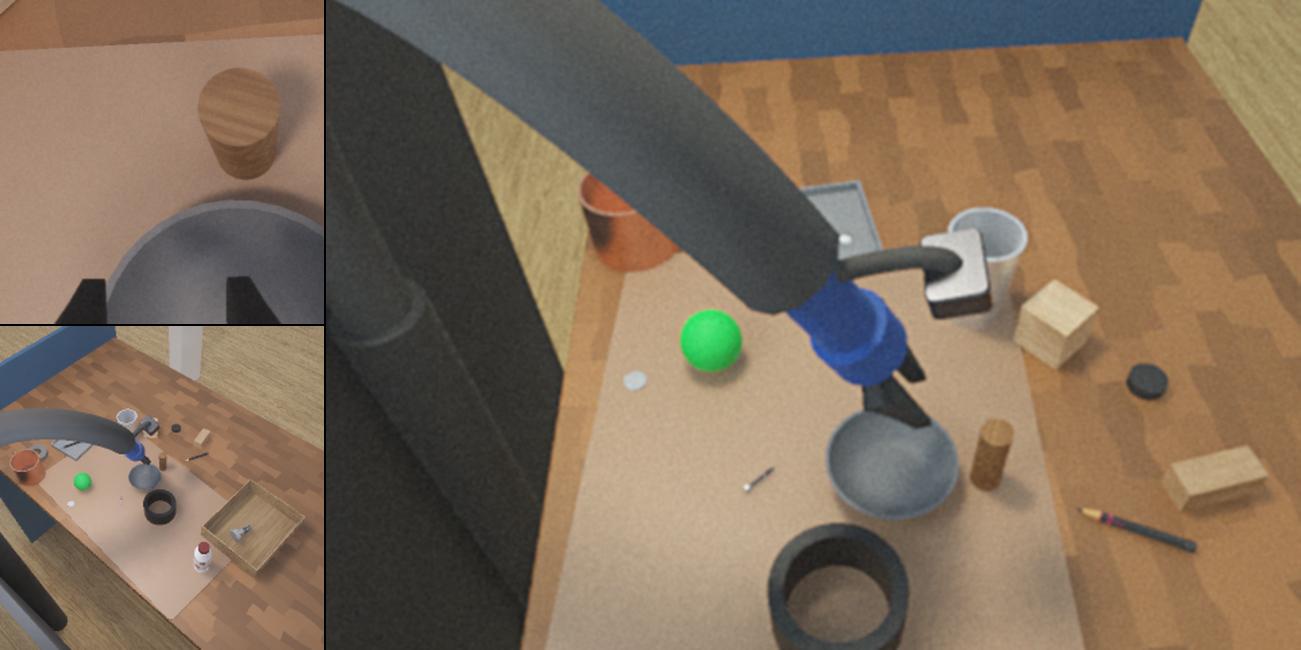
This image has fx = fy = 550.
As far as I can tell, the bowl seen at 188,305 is 22.5 centimetres from the camera.
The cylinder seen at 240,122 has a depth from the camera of 17.0 centimetres.
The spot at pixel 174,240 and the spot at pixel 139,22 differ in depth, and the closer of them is the spot at pixel 174,240.
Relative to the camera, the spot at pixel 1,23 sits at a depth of 27.3 centimetres.
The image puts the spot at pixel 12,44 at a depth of 26.9 centimetres.
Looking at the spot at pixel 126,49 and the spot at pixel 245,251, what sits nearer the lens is the spot at pixel 245,251.
